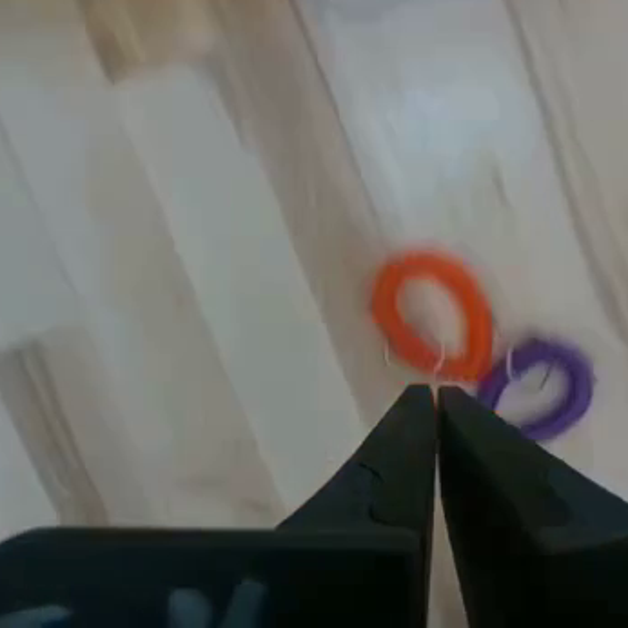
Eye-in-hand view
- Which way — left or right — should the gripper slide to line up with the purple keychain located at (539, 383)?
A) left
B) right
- B)
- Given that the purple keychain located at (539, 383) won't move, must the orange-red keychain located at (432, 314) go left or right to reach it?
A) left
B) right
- B)
